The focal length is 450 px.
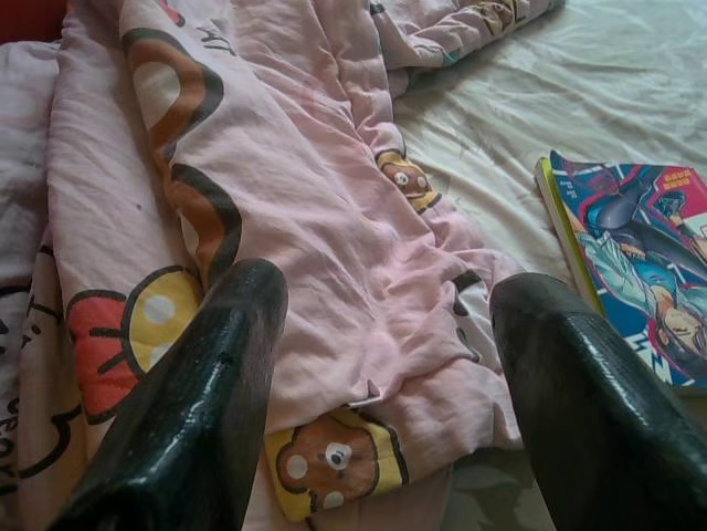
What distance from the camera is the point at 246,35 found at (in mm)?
341

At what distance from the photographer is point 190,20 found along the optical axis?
0.282 meters

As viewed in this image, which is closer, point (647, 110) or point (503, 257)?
point (503, 257)

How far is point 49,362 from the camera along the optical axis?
0.639 ft

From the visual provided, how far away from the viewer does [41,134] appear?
24.8cm

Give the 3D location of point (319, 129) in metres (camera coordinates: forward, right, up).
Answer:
(0.306, -0.026, 0.095)

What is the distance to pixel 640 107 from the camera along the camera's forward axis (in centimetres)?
42.7

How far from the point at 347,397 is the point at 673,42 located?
587 mm

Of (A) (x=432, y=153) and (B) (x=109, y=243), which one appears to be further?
(A) (x=432, y=153)

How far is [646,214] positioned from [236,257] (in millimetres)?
298

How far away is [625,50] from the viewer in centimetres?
49.6

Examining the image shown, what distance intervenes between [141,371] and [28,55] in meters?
0.260

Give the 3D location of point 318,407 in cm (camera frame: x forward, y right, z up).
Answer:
(18.7, -1.6, -6.0)

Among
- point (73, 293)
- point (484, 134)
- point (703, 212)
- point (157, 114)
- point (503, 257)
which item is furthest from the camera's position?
point (484, 134)

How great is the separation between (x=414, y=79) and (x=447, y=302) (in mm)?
270

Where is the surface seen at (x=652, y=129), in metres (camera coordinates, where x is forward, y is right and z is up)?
(0.405, 0.275, 0.127)

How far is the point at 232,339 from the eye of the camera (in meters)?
0.067

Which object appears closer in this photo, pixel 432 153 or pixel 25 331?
pixel 25 331

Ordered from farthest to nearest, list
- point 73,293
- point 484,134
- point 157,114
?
point 484,134, point 157,114, point 73,293

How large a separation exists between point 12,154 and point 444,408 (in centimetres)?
26.0

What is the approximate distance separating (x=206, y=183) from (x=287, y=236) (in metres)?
0.047

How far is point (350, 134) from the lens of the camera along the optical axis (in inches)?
12.87

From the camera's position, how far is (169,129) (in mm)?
226
